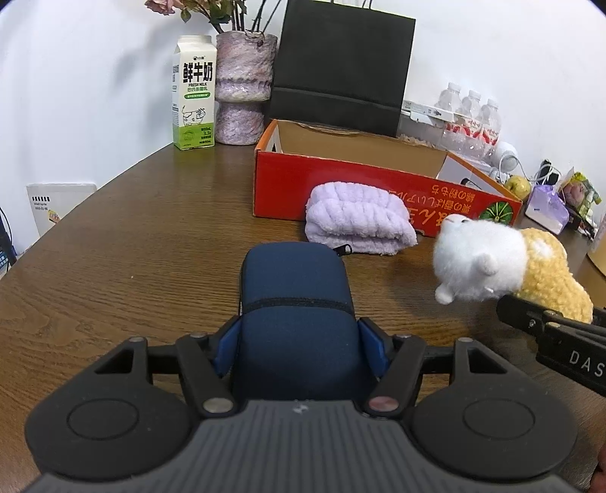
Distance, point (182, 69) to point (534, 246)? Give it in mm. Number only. 556
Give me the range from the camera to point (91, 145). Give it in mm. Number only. 625
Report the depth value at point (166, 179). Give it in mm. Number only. 359
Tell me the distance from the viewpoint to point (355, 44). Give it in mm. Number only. 422
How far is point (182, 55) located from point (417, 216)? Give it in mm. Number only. 471
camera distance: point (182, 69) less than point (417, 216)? no
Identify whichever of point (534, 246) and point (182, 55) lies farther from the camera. point (182, 55)
